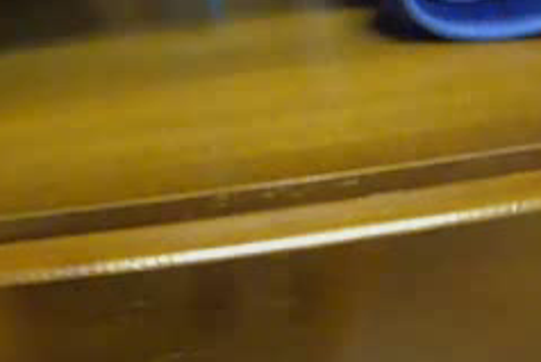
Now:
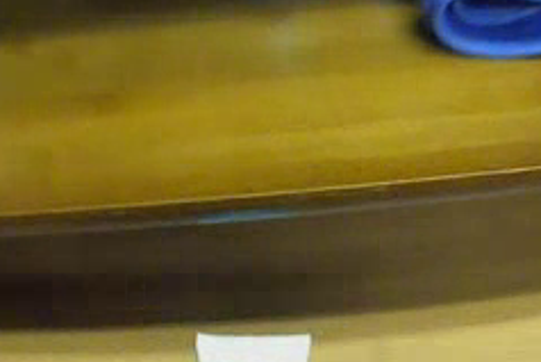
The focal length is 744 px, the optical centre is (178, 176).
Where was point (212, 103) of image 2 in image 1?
[95, 111]
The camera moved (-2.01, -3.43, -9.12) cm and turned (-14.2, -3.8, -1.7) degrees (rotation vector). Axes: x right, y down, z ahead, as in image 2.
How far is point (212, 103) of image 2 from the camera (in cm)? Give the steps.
Same point in image 1: (95, 111)
Lens distortion: too large to triangulate
Depth ≈ 26.9 cm
